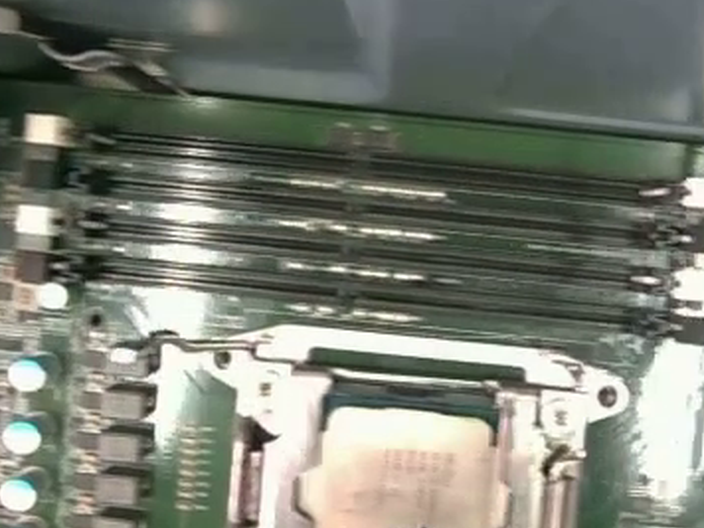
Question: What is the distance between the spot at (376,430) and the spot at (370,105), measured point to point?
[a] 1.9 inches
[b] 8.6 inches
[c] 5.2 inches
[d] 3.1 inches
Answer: [d]

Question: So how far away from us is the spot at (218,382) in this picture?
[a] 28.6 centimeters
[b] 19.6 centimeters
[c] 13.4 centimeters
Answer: [b]

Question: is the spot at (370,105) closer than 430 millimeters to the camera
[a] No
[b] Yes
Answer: [b]

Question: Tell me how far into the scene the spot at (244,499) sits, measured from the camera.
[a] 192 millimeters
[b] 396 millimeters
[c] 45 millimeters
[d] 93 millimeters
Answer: [a]

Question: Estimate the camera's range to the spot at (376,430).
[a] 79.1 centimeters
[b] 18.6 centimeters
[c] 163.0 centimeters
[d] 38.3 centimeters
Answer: [b]

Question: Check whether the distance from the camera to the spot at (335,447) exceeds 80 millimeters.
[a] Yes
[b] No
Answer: [a]

